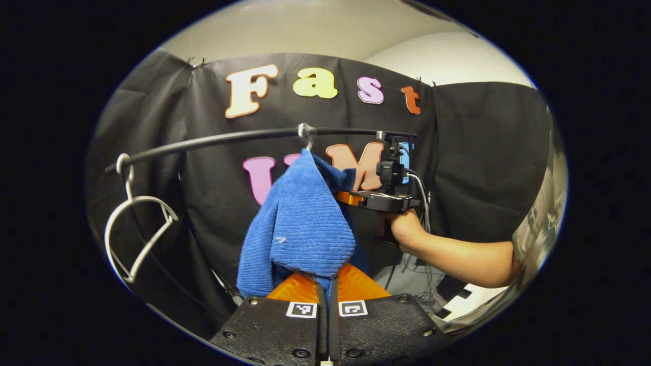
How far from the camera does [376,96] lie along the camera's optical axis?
79.2cm

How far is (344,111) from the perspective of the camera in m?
0.744

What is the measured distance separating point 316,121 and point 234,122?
38.3cm

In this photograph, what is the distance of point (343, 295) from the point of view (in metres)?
0.080

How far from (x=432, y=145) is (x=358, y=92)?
2.249 ft

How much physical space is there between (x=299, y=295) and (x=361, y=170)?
0.781m

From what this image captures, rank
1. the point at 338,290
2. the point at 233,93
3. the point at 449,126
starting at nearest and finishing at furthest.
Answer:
the point at 338,290
the point at 233,93
the point at 449,126

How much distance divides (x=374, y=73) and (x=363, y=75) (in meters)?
0.105

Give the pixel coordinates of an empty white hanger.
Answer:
(135, 229)

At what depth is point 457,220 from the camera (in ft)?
2.723

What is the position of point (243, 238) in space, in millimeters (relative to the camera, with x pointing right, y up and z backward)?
(-400, -289, -690)

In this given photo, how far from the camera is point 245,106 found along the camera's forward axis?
0.594 meters

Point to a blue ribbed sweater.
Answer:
(305, 223)

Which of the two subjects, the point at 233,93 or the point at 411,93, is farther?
the point at 411,93

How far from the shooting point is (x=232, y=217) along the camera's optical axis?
2.147ft

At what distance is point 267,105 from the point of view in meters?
0.627

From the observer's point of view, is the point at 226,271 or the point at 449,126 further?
the point at 449,126

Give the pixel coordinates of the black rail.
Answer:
[213,140]

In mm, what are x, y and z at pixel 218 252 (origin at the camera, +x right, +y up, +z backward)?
(-553, -387, -647)

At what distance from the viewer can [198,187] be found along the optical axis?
1.866 feet
